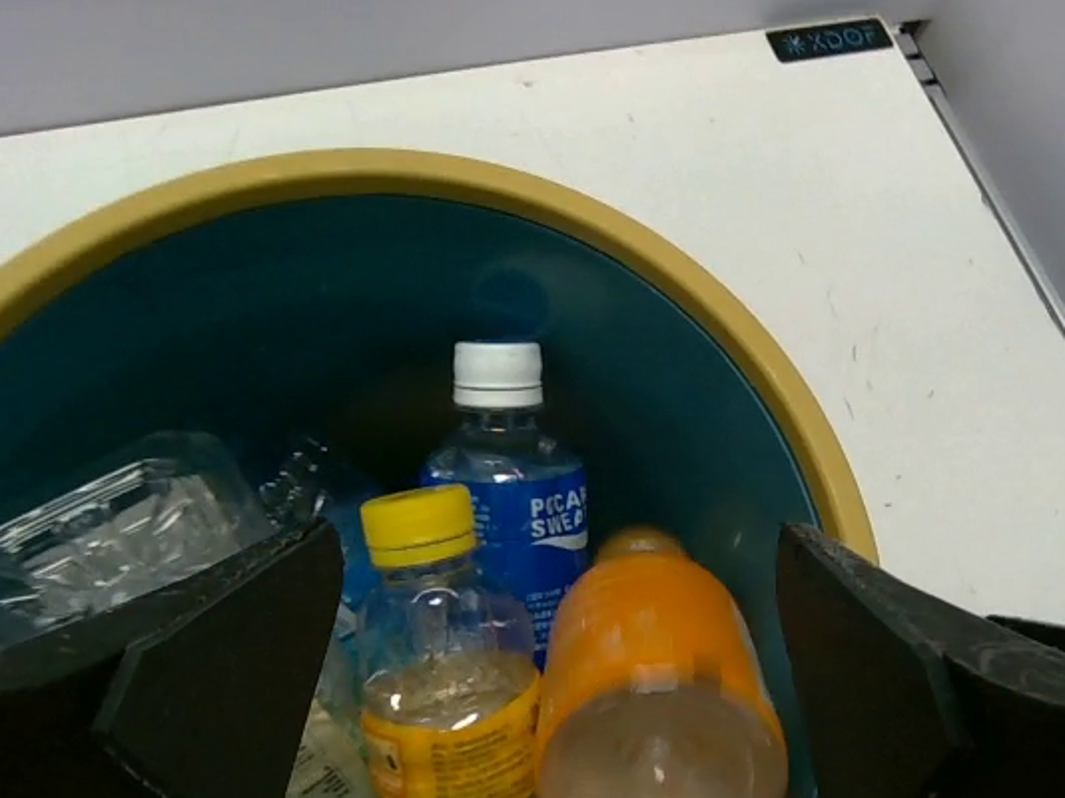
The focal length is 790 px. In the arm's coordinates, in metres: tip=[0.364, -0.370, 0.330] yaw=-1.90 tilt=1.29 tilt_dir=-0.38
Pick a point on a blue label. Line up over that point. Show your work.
Blue label: pixel (529, 521)
Going straight down, the gripper lands at: (513, 624)
Offset right in the picture ~ 0.006 m
Offset up in the picture ~ 0.036 m
Picture right, in the arm's axes = (cos(yaw), sin(yaw)) = (cos(-1.90), sin(-1.90)) = (-0.323, -0.946)
Picture up, in the arm's axes = (-sin(yaw), cos(yaw)) = (0.946, -0.323)
Move = offset right * picture right + offset up * picture up = 0.006 * (-0.323, -0.946) + 0.036 * (0.946, -0.323) = (0.032, -0.017) m
Goal = tip + move = (0.364, -0.370) + (0.032, -0.017) = (0.396, -0.387) m
Distance to move = sqrt(0.032**2 + (-0.017)**2) = 0.036 m
Lined up before moving (within 0.02 m)? 0.036 >= 0.02, so no
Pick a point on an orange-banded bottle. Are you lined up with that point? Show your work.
Orange-banded bottle: pixel (445, 641)
Going straight down, the gripper lands at: (513, 624)
Offset right in the picture ~ -0.019 m
Offset up in the picture ~ -0.006 m
Picture right, in the arm's axes = (cos(yaw), sin(yaw)) = (cos(-1.90), sin(-1.90)) = (-0.323, -0.946)
Picture up, in the arm's axes = (-sin(yaw), cos(yaw)) = (0.946, -0.323)
Move = offset right * picture right + offset up * picture up = -0.019 * (-0.323, -0.946) + (-0.006) * (0.946, -0.323) = (0.000, 0.020) m
Goal = tip + move = (0.364, -0.370) + (0.000, 0.020) = (0.364, -0.350) m
Distance to move = sqrt(0.000**2 + 0.020**2) = 0.02000 m
Lined up (within 0.02 m)? 0.02000 >= 0.02, so no
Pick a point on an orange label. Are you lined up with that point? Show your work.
Orange label: pixel (441, 777)
Going straight down, the gripper lands at: (513, 624)
Offset right in the picture ~ -0.017 m
Offset up in the picture ~ -0.043 m
Picture right, in the arm's axes = (cos(yaw), sin(yaw)) = (cos(-1.90), sin(-1.90)) = (-0.323, -0.946)
Picture up, in the arm's axes = (-sin(yaw), cos(yaw)) = (0.946, -0.323)
Move = offset right * picture right + offset up * picture up = -0.017 * (-0.323, -0.946) + (-0.043) * (0.946, -0.323) = (-0.035, 0.030) m
Goal = tip + move = (0.364, -0.370) + (-0.035, 0.030) = (0.329, -0.340) m
Distance to move = sqrt((-0.035)**2 + 0.030**2) = 0.046 m
Lined up (within 0.02 m)? 0.046 >= 0.02, so no
